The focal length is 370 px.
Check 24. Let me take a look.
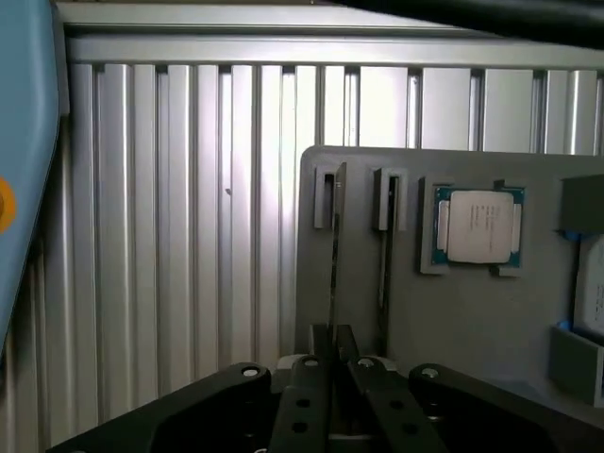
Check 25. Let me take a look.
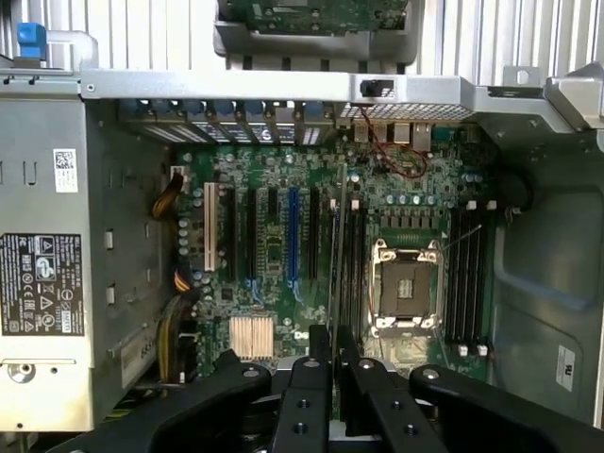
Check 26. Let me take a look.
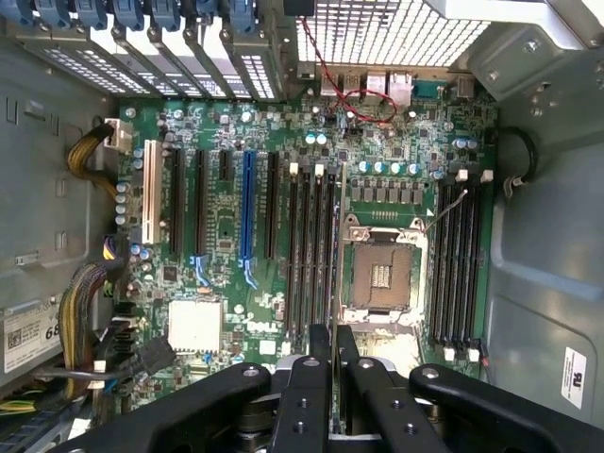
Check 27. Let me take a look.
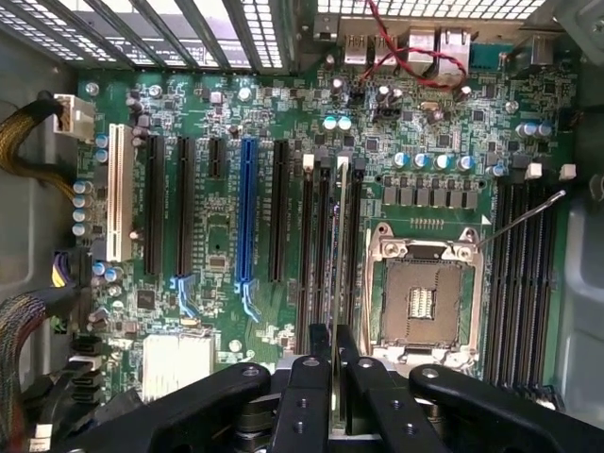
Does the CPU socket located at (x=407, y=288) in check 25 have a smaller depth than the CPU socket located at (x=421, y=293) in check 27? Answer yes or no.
No

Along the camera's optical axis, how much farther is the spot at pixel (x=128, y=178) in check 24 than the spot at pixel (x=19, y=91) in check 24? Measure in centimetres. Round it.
About 4 centimeters

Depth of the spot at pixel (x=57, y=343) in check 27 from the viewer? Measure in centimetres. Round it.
About 24 centimeters

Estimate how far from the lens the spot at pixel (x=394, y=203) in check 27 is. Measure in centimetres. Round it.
About 23 centimeters

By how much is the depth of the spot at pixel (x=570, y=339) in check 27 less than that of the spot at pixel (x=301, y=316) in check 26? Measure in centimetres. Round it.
9 centimeters

